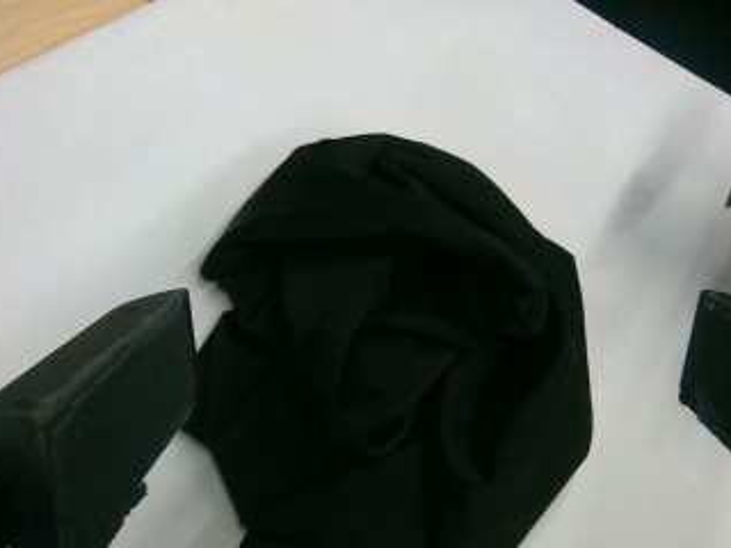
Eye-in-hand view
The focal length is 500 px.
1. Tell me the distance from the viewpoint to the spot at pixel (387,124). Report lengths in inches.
That's 12.8 inches.
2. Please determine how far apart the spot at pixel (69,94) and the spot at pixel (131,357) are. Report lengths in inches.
My estimate is 11.2 inches.
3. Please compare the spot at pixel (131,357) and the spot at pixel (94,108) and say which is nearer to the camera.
The spot at pixel (131,357) is the nearer one.
